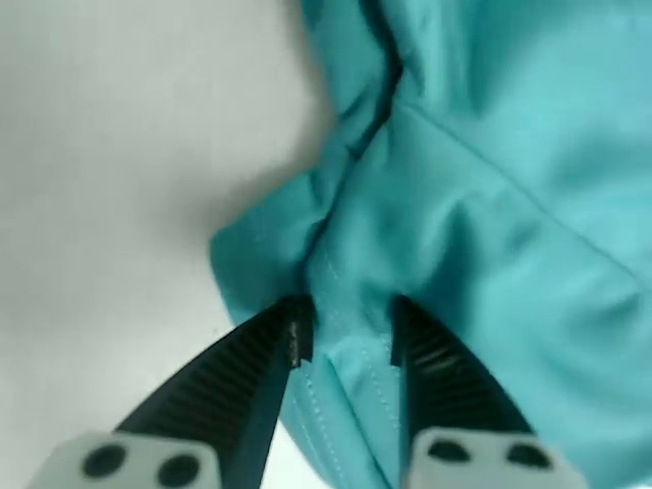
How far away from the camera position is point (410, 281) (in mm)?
122

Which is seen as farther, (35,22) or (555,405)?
(555,405)

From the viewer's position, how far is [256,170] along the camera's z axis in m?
0.110

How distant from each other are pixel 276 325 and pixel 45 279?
0.061m

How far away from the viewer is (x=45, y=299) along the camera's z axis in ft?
0.392

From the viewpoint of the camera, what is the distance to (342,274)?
0.120m

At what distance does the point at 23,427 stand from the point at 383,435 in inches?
4.14

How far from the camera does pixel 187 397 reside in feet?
0.291

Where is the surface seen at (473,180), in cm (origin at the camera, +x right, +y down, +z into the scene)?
(3.3, -1.6, 11.3)

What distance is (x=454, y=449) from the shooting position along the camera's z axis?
7.4 centimetres

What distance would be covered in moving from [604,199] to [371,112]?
0.063 metres

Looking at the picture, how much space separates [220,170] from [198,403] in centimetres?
5.3

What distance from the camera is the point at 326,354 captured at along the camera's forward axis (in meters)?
0.127

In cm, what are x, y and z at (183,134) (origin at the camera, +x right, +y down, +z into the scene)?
(-3.5, -2.5, 10.6)

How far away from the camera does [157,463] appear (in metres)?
0.070

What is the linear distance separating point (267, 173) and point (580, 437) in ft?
0.404

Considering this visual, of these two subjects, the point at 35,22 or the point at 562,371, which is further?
the point at 562,371

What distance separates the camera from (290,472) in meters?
0.143

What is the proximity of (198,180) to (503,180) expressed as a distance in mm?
75

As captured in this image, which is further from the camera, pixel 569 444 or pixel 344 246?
pixel 569 444

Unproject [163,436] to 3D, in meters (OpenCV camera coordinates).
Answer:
(-0.030, 0.033, 0.081)
